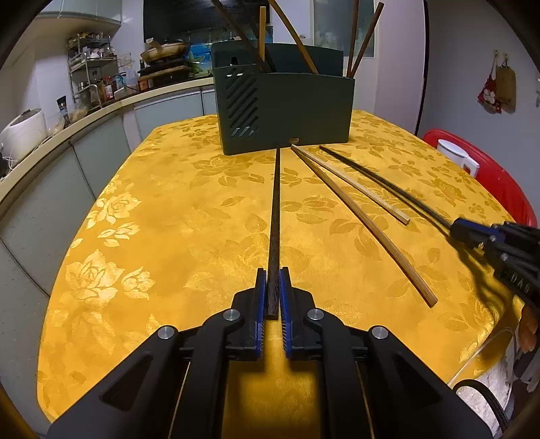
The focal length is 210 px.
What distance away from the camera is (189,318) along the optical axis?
0.11m

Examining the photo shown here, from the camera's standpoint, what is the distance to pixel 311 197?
0.653ft

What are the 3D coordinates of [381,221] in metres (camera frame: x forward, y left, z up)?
(0.171, -0.103, 0.002)

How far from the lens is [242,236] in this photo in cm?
16.3

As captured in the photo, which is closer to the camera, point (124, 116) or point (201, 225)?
point (201, 225)

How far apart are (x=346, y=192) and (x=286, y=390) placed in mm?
187

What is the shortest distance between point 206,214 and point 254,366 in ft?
0.44

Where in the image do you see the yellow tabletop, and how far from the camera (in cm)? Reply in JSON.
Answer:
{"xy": [151, 236], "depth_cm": 16.4}

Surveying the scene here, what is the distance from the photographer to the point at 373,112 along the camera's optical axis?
756 millimetres

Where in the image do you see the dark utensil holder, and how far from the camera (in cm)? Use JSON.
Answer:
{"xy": [287, 111], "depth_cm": 25.9}

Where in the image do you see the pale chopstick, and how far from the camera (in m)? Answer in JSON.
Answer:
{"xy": [365, 190], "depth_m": 0.203}

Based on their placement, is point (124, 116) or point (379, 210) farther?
point (124, 116)

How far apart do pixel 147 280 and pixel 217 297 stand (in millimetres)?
58

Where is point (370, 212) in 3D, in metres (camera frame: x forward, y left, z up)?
(0.181, -0.095, 0.011)

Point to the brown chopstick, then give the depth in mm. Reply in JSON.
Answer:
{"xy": [371, 224], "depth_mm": 163}

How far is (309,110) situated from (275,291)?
256 millimetres

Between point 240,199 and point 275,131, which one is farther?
point 275,131

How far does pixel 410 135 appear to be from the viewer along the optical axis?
1.318 ft

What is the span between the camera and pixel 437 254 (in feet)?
0.45

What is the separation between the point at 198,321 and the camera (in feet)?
0.36

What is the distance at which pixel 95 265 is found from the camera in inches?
5.40
